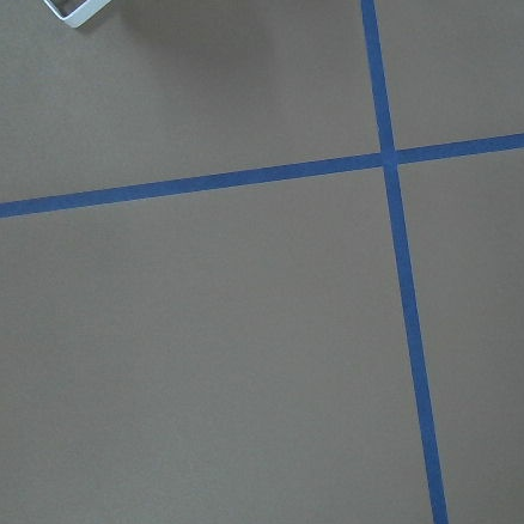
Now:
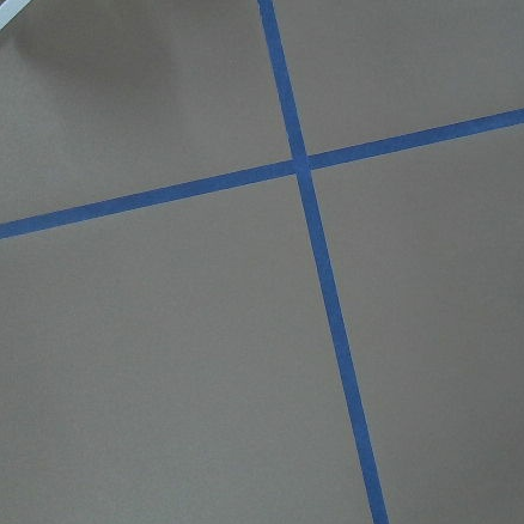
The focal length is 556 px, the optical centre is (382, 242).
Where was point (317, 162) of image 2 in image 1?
[404, 157]
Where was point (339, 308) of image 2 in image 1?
[414, 301]
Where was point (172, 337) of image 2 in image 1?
[249, 316]
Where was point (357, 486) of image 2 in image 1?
[417, 478]
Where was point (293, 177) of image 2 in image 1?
[380, 170]
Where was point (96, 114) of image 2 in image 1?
[194, 93]
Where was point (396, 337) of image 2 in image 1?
[468, 335]
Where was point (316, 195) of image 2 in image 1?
[401, 189]
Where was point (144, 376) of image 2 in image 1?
[218, 351]
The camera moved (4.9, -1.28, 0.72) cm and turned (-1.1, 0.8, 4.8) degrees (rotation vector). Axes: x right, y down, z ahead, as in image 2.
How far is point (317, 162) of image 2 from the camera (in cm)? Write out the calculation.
Match in image 1: (404, 157)
Lens distortion: small
Without the rotation = (404, 157) rotated by (1.1, -0.8, -4.8) degrees = (389, 145)
Shift in x = 389 - 317 = 72 px
Pixels from centre = 389 - 382 = 7 px
Depth = (focal length * move right - pixels from centre * move ahead) / shift = (556 * 4.9 - 7 * 0.72) / 72 = (2724.4 - 5.04) / 72 = 2719.36 / 72 = 37.8 cm
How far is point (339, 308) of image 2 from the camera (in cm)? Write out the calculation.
Match in image 1: (414, 301)
Lens distortion: small
Without the rotation = (414, 301) rotated by (1.1, -0.8, -4.8) degrees = (411, 288)
Shift in x = 411 - 339 = 72 px
Pixels from centre = 411 - 382 = 29 px
Depth = (focal length * move right - pixels from centre * move ahead) / shift = (556 * 4.9 - 29 * 0.72) / 72 = (2724.4 - 20.88) / 72 = 2703.52 / 72 = 37.5 cm
